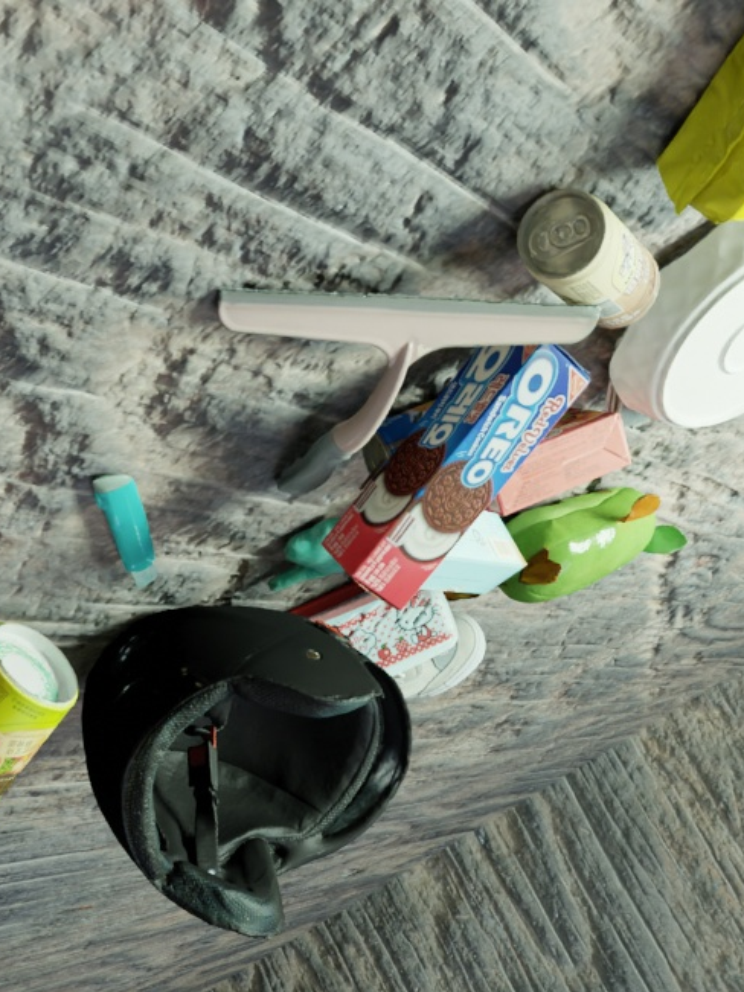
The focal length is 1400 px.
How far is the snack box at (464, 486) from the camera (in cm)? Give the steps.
Edges: (555, 344), (355, 583)
True span: about 21.2 cm
Apparent span = sqrt((555 - 355)^2 + (583 - 344)^2) = 312 px
Distance from the camera = focal length * true span / apparent span = 1400 * 21.2 / 312 = 95.1 cm
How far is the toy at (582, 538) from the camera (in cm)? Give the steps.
Edges: (500, 588), (671, 524)
True span: about 17.4 cm
Apparent span = sqrt((671 - 500)^2 + (588 - 524)^2) = 183 px
Distance from the camera = focal length * true span / apparent span = 1400 * 17.4 / 183 = 133.1 cm
